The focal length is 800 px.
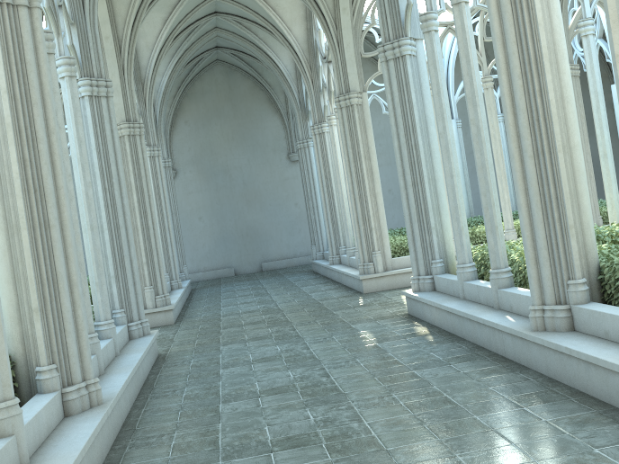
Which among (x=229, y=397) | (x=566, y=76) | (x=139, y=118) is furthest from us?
(x=139, y=118)

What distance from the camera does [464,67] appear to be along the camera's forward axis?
8935 mm

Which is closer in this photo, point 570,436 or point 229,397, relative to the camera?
point 570,436

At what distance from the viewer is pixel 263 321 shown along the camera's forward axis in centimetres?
1401

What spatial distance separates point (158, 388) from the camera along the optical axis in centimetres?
915

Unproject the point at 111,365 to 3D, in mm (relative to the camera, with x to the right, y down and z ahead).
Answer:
(-2245, 1510, 9057)

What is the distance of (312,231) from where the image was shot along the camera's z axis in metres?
24.5

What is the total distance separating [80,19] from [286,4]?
31.1 ft

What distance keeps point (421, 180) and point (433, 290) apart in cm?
161

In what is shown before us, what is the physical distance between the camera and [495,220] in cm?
892

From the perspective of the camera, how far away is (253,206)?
94.7ft

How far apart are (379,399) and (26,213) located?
3410mm

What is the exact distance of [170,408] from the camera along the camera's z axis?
800cm

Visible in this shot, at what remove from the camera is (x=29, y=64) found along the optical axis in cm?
670

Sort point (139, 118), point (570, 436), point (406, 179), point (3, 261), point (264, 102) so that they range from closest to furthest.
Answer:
point (570, 436) → point (3, 261) → point (406, 179) → point (139, 118) → point (264, 102)

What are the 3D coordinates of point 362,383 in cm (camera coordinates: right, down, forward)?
(52, 148, 786)

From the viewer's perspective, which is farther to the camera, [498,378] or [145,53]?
[145,53]

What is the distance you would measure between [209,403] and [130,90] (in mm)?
9513

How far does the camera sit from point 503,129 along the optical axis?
25487 mm

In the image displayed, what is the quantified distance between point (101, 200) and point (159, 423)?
454cm

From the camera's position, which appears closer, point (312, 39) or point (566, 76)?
point (566, 76)

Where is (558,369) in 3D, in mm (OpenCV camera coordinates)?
(2103, 1159, 6791)

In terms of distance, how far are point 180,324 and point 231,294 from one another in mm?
5199
